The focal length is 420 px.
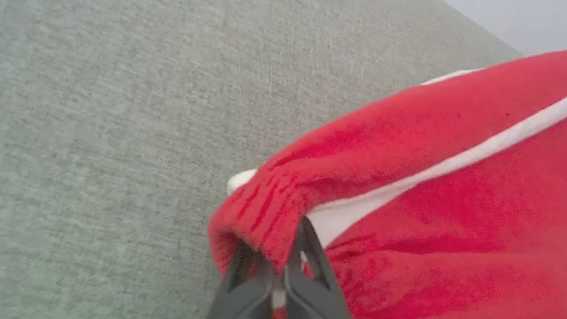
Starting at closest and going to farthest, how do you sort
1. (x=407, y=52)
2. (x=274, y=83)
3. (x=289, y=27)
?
1. (x=274, y=83)
2. (x=289, y=27)
3. (x=407, y=52)

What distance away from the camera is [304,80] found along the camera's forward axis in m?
0.18

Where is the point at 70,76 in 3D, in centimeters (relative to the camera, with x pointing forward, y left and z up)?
(12.9, 6.5, 2.5)

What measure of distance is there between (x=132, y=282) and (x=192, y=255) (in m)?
0.02

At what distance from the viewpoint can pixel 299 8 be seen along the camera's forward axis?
0.21 m

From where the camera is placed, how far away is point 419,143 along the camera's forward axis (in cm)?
13.9

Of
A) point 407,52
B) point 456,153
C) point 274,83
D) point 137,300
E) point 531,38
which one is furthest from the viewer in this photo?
point 531,38

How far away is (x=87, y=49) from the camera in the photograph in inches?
5.36

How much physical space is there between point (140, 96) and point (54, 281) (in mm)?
61

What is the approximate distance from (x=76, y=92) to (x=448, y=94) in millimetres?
127

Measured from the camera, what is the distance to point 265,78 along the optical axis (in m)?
0.17

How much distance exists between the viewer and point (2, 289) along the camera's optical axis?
0.321ft

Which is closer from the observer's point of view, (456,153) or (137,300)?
(137,300)

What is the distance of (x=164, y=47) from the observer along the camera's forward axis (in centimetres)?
15.1

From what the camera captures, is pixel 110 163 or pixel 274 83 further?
pixel 274 83

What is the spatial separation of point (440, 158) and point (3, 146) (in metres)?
0.13

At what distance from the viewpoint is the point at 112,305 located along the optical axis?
107 millimetres

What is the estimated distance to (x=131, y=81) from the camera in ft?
0.45

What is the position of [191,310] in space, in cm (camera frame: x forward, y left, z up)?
(11.5, 2.5, -4.2)

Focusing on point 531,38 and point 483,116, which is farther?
point 531,38

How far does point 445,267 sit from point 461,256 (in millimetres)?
12

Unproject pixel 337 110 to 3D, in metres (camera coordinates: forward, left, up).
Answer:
(0.181, -0.023, 0.021)
